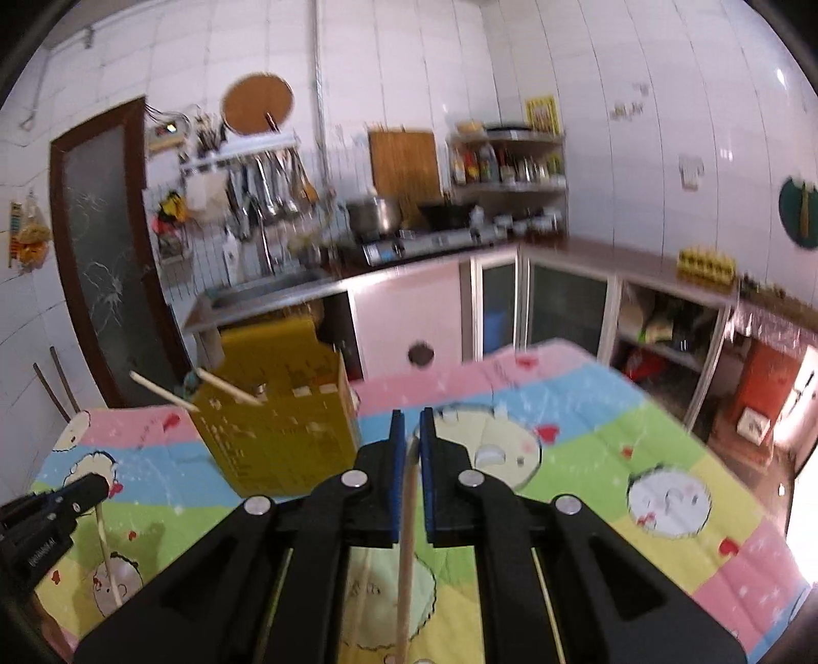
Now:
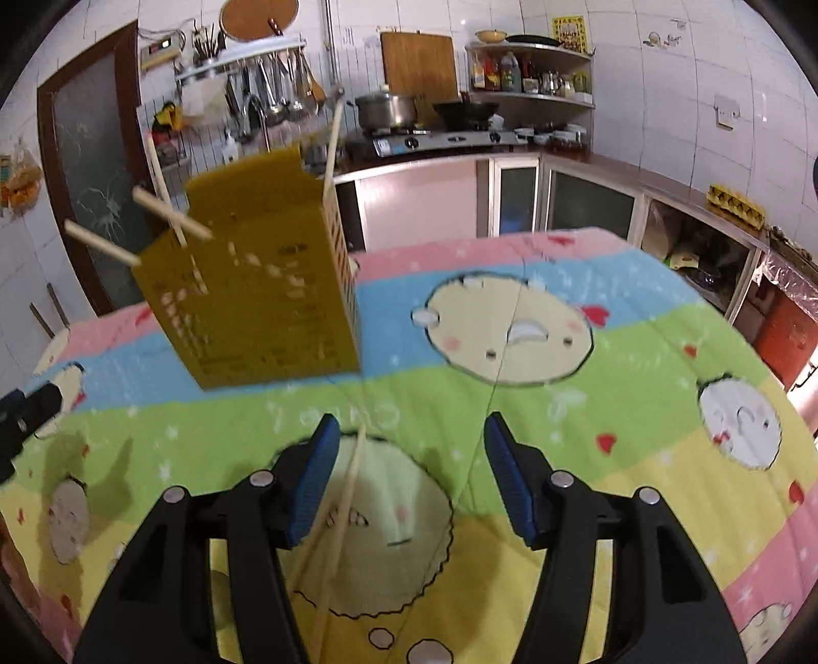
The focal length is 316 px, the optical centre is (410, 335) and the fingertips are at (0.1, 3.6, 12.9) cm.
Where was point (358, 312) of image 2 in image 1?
[360, 438]
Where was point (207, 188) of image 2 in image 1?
[240, 346]
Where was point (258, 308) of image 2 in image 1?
[292, 448]
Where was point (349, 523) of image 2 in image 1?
[368, 592]
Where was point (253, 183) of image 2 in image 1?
[279, 347]
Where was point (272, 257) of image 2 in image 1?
[304, 419]
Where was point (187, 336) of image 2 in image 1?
[230, 459]
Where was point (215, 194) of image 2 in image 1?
[247, 352]
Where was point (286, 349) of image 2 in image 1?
[312, 476]
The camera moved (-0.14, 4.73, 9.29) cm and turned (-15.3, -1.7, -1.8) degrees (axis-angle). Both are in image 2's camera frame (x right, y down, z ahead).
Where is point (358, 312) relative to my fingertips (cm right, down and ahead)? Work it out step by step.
Same point in image 1: (360, 438)
Lens distortion: too large to triangulate
Estimated depth: about 27.2 cm
Right of the camera = (x - centre x) * depth / focal length = (358 - 410) * 27.2 / 316 = -4.5 cm
Down from the camera = (y - centre y) * depth / focal length = (312 - 335) * 27.2 / 316 = -2.0 cm
Offset = (right, down, depth) - fingertips = (-4.5, -2.0, 27.2) - (0.1, 3.6, 12.9) = (-4.6, -5.6, 14.3) cm
Between the fingers? no
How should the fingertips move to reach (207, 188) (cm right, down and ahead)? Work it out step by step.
Same point in image 1: (240, 346)
Lens distortion: too large to triangulate
Estimated depth: about 19.6 cm
Right of the camera: about -16.4 cm
Down from the camera: about -11.9 cm
Offset = (right, down, depth) - fingertips = (-16.4, -11.9, 19.6) - (0.1, 3.6, 12.9) = (-16.5, -15.5, 6.7) cm
Between the fingers? no
